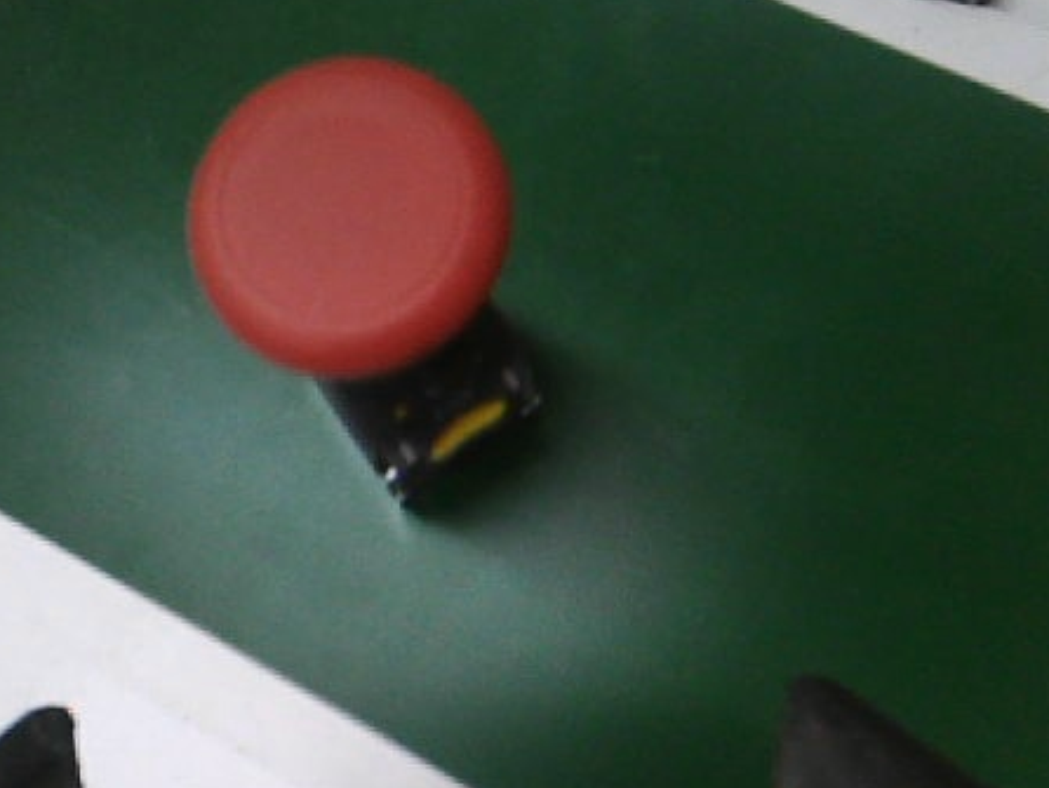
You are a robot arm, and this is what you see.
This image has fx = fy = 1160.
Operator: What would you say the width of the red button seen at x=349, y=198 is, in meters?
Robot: I'd estimate 0.037 meters.
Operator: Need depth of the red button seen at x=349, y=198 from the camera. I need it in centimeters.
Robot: It's roughly 13.3 centimeters from the lens.
